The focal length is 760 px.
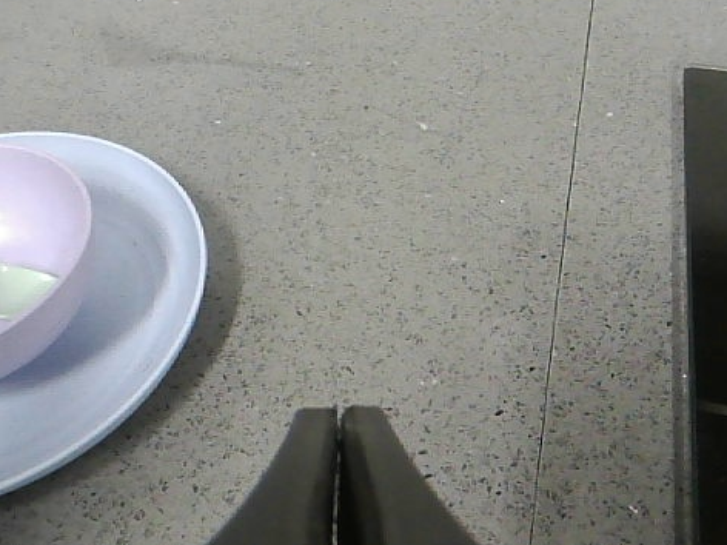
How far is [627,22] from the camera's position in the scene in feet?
1.78

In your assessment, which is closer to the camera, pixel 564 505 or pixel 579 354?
pixel 564 505

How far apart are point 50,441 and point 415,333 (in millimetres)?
168

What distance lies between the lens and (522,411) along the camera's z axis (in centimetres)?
33.4

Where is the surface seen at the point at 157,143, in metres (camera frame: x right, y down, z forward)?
(-0.127, -0.079, 0.469)

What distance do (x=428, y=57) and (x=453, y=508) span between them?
322 millimetres

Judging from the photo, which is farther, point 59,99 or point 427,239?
point 59,99

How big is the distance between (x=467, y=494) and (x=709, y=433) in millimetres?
105

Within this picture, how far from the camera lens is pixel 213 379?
0.35 meters

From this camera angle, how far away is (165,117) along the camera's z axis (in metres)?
0.49

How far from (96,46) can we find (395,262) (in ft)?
0.98

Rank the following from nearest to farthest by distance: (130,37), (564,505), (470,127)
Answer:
(564,505) < (470,127) < (130,37)

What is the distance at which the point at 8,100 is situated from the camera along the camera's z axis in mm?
504

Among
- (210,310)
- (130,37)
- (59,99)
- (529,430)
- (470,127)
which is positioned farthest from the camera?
(130,37)

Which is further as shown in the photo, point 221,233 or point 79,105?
point 79,105

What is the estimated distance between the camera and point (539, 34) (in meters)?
0.54

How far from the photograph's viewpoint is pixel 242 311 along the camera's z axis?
377mm

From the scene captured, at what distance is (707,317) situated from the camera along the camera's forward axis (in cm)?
36.3

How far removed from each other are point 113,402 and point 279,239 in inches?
5.09

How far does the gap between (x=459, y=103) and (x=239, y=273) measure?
0.619ft

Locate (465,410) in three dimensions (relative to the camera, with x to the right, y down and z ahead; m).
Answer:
(0.045, 0.061, 0.336)

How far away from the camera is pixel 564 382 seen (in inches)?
13.55

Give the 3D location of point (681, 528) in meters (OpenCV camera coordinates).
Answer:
(0.122, 0.099, 0.299)
